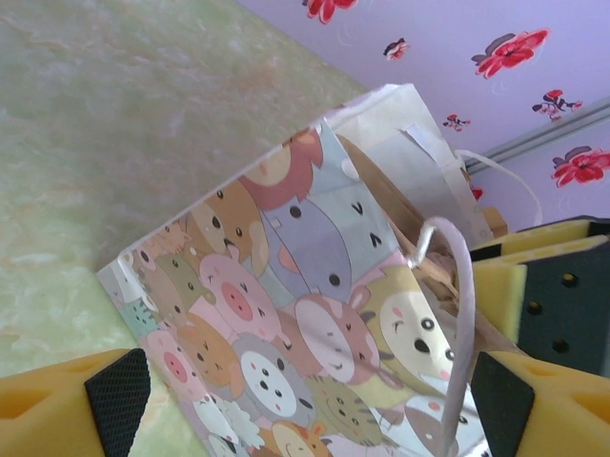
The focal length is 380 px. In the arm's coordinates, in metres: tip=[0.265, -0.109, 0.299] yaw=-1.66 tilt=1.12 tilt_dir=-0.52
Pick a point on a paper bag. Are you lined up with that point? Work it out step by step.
Paper bag: at (331, 299)
Going straight down, the gripper lands at: (76, 383)
Gap right in the image ≈ 0.061 m
Gap up in the image ≈ 0.034 m
Image right, in the arm's axes = (cos(yaw), sin(yaw)) = (cos(-1.66), sin(-1.66)) = (-0.089, -0.996)
Image up, in the arm's axes = (-sin(yaw), cos(yaw)) = (0.996, -0.089)
Move = gap right × image right + gap up × image up = 0.061 × (-0.089, -0.996) + 0.034 × (0.996, -0.089) = (0.028, -0.064) m
New position = tip + move = (0.265, -0.109) + (0.028, -0.064) = (0.293, -0.173) m
Length of the move = √(0.028² + (-0.064)²) = 0.070 m
Lined up (within 0.02 m)? 0.070 ≥ 0.02, so no
